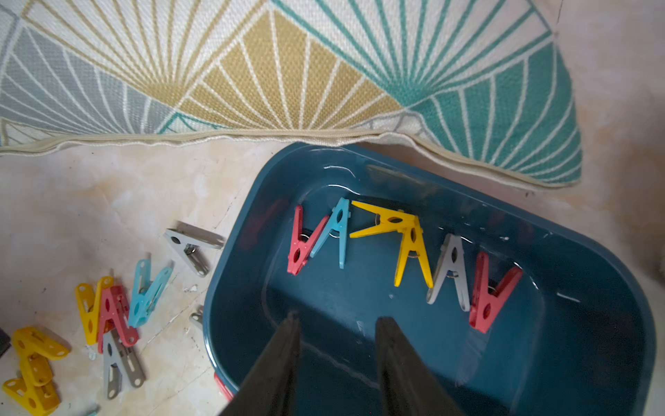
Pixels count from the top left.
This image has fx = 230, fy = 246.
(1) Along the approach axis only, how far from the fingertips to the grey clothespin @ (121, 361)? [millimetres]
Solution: about 66 millimetres
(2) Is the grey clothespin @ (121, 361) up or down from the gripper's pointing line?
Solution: down
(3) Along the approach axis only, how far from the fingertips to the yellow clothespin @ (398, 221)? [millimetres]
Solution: about 111 millimetres
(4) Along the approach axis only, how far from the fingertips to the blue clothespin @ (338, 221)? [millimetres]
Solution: about 117 millimetres
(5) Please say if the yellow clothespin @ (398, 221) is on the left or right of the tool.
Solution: right
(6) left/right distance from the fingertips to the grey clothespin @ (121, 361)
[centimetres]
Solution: 19.6 centimetres left
